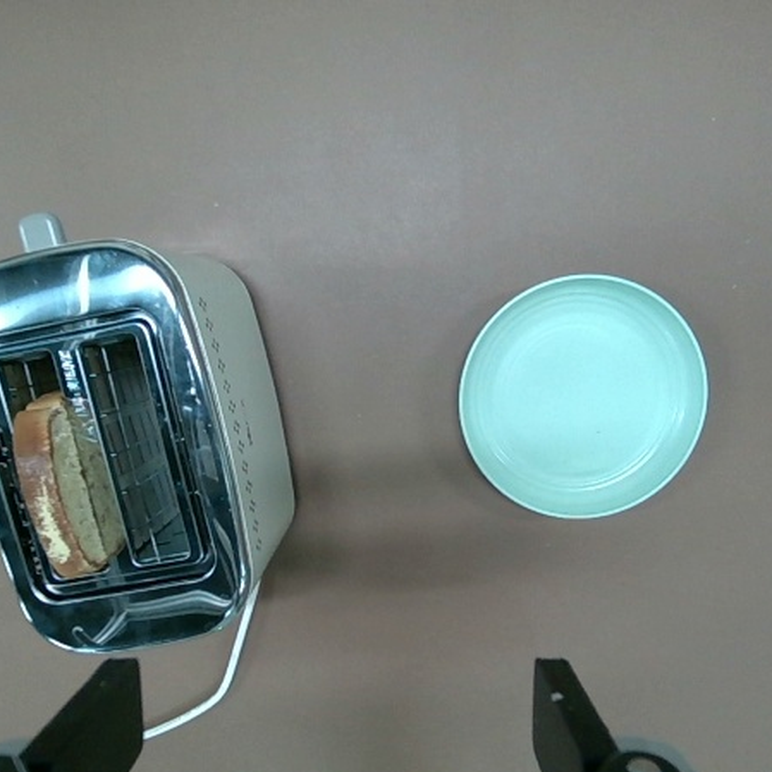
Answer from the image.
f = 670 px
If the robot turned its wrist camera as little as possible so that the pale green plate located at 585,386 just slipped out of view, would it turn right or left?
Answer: left
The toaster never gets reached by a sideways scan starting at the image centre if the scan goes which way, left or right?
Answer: right
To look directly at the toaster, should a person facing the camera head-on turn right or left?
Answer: right
